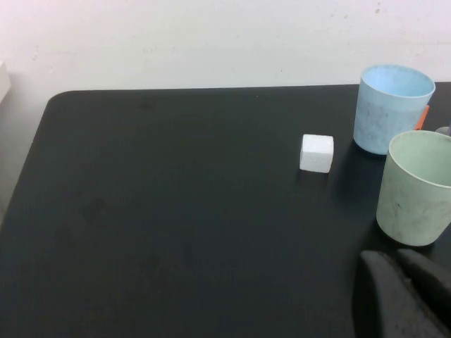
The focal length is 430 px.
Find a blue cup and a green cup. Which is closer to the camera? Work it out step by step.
Blue cup: at (398, 113), depth ≈ 46.8 cm
Green cup: at (414, 205), depth ≈ 37.6 cm
Compare the depths: 37.6 < 46.8
Answer: green cup
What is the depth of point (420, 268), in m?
0.101
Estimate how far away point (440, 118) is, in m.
0.595
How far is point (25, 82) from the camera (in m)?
0.599
